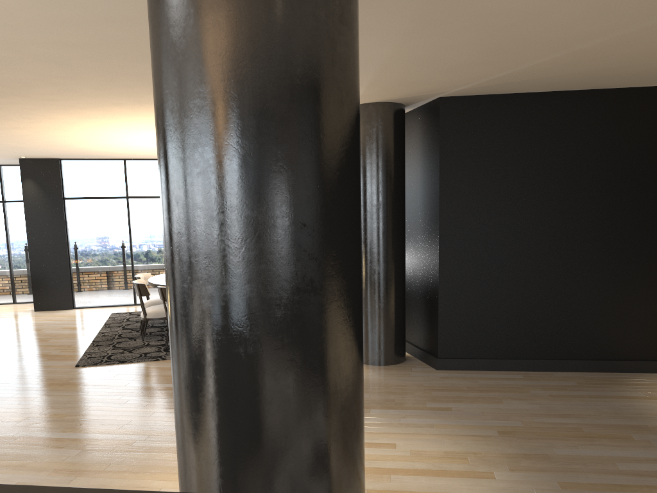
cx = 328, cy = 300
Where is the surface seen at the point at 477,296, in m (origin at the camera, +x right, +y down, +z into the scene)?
(1.51, -0.05, 5.74)

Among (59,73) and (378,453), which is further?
(59,73)

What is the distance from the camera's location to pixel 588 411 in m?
4.59

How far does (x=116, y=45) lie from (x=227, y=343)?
8.53 feet

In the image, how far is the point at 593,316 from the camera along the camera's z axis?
562 cm

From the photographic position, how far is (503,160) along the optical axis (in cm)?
551

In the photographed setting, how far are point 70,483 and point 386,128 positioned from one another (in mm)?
4252

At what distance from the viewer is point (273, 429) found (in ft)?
7.12

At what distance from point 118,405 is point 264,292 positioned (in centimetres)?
348

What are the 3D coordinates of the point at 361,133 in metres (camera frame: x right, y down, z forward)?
(0.34, -1.72, 5.83)

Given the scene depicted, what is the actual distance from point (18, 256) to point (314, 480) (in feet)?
36.2

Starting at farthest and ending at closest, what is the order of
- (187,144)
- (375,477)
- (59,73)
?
(59,73), (375,477), (187,144)

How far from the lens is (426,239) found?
599 centimetres

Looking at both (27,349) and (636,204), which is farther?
(27,349)

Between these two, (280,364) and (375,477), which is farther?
(375,477)

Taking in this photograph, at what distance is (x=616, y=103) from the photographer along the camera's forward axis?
530cm

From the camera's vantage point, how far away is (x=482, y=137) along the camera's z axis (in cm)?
551

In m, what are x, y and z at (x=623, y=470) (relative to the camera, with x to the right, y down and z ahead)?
(1.84, 1.06, 3.53)

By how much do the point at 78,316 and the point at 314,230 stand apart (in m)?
8.66

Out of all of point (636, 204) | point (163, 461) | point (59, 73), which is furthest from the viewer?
point (636, 204)

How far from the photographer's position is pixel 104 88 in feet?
16.0

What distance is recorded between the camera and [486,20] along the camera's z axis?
11.0 ft

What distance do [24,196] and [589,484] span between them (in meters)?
10.1
